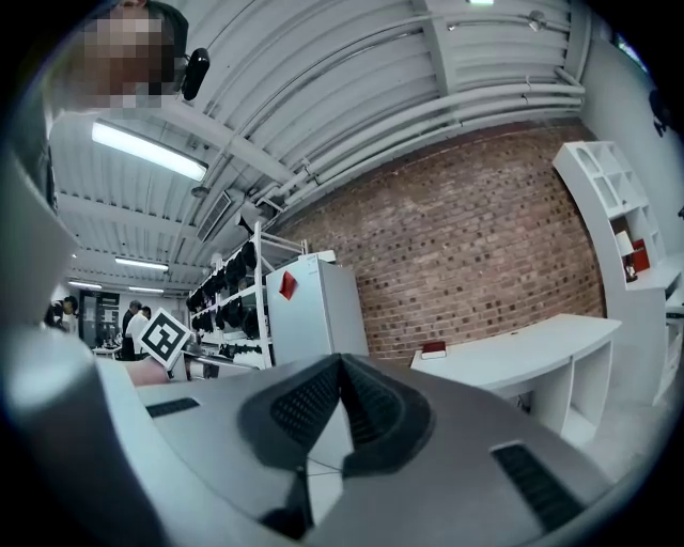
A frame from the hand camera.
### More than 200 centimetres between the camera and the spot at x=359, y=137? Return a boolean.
false

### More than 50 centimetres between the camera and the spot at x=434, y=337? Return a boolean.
true

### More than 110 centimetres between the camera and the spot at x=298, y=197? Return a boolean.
true

